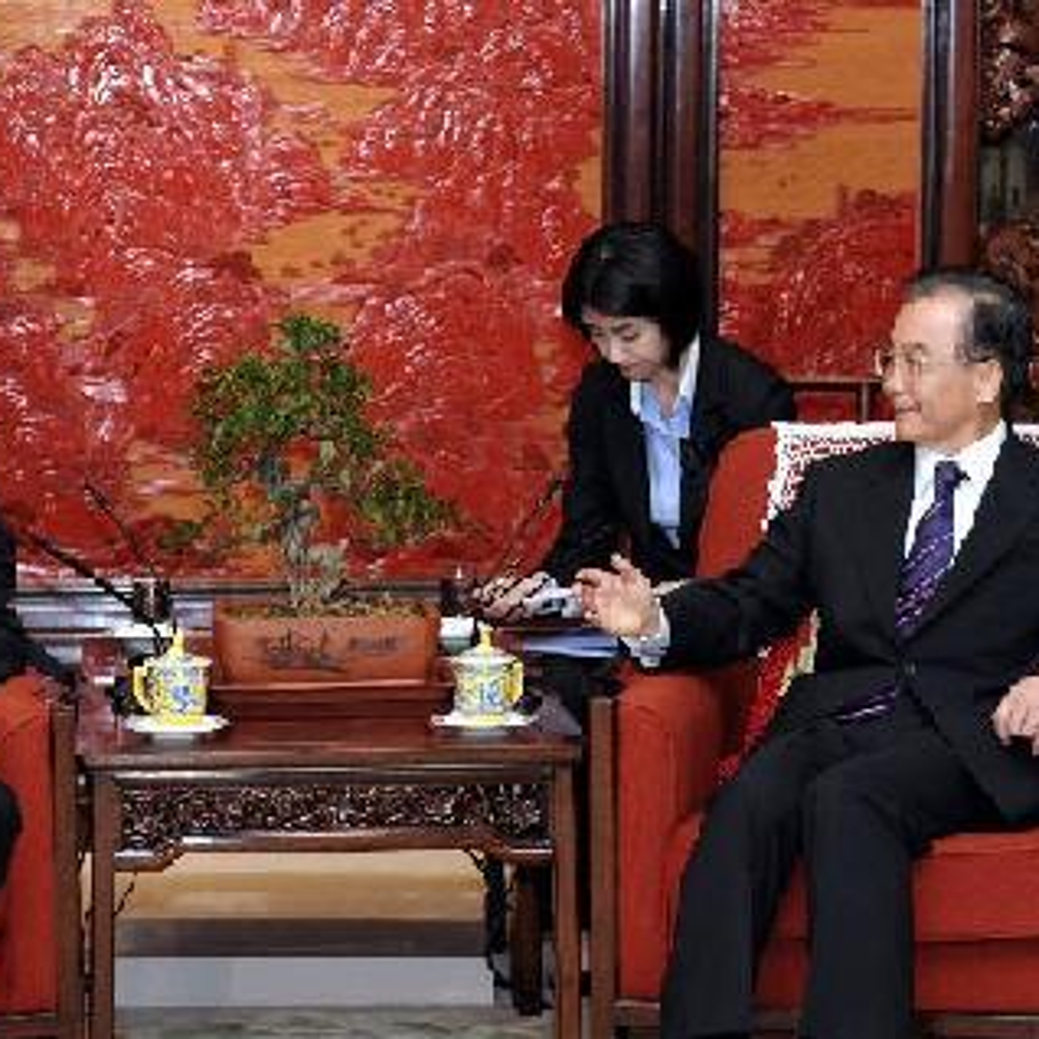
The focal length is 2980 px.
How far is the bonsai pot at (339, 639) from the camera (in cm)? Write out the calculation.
Edges: (213, 645), (437, 645)
Real span: about 31.1 cm
Span in the image = 437 - 213 = 224 px
Distance = focal length * real span / span in the image = 2980 * 31.1 / 224 = 413.7 cm
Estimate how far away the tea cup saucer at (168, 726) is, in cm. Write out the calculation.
Edges: (123, 725), (228, 725)
Real span: about 14.0 cm
Span in the image = 228 - 123 = 105 px
Distance = focal length * real span / span in the image = 2980 * 14.0 / 105 = 397.3 cm
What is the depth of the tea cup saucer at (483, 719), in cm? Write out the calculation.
Edges: (429, 721), (535, 721)
Real span: about 14.3 cm
Span in the image = 535 - 429 = 106 px
Distance = focal length * real span / span in the image = 2980 * 14.3 / 106 = 402.0 cm
